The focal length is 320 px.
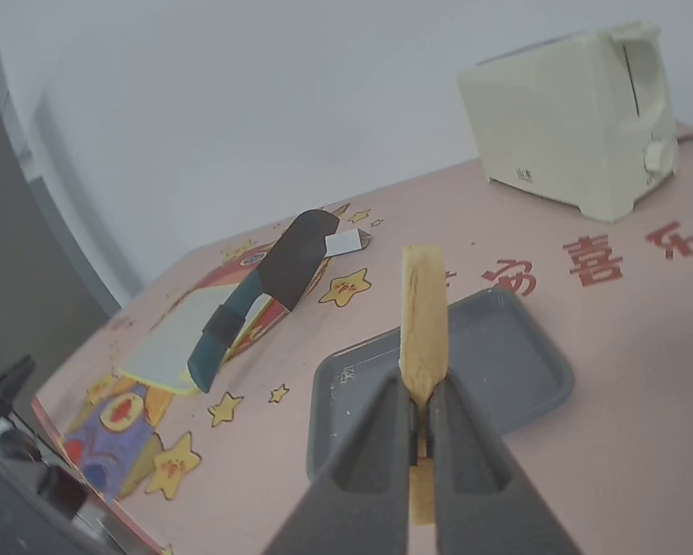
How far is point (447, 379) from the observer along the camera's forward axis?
3.23 inches

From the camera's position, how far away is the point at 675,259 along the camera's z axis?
0.491 ft

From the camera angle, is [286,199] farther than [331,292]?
Yes

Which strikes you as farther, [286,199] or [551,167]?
[286,199]

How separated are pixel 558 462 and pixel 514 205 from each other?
27.1cm

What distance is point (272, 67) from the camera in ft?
1.732

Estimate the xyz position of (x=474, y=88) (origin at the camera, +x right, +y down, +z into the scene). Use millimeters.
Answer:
(137, -210, 293)

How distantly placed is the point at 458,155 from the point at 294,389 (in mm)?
450

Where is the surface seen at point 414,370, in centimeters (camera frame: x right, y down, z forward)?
(1.7, 2.5, 8.2)

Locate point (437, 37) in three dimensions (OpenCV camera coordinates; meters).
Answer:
(0.128, -0.373, 0.392)

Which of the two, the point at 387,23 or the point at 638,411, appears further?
the point at 387,23

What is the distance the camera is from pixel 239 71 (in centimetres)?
55.8

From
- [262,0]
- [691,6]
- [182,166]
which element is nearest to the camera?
[691,6]

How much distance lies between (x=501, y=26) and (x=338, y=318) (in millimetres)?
474

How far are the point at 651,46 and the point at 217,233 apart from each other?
0.953 m

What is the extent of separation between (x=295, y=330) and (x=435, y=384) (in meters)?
0.264

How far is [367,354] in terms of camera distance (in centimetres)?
24.4

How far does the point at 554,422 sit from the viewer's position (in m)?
0.138

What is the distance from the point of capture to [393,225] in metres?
0.429

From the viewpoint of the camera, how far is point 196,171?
764 mm

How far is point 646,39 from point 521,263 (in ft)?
0.693

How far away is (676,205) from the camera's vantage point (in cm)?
17.5

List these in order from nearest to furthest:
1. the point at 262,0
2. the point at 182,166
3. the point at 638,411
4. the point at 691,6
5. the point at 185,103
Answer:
the point at 638,411 → the point at 691,6 → the point at 262,0 → the point at 185,103 → the point at 182,166
